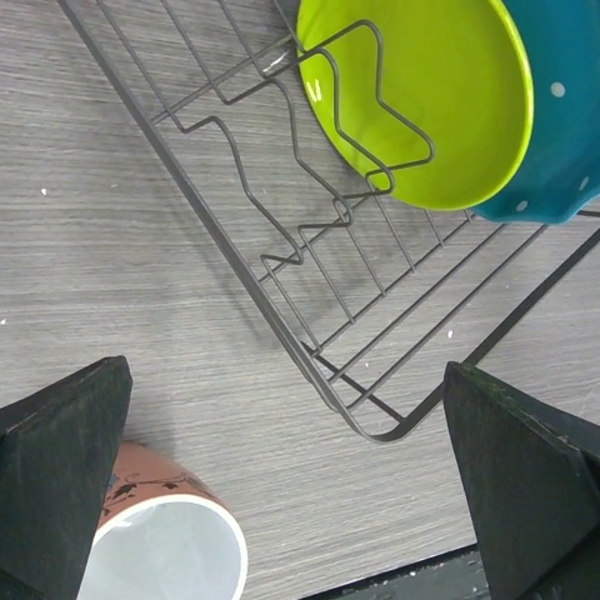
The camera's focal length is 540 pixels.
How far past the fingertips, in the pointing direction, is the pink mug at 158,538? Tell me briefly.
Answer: Close to 8 mm.
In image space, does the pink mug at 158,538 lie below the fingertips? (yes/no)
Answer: Yes.
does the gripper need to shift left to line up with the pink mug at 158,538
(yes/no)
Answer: Yes
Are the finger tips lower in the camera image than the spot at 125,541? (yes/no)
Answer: No.
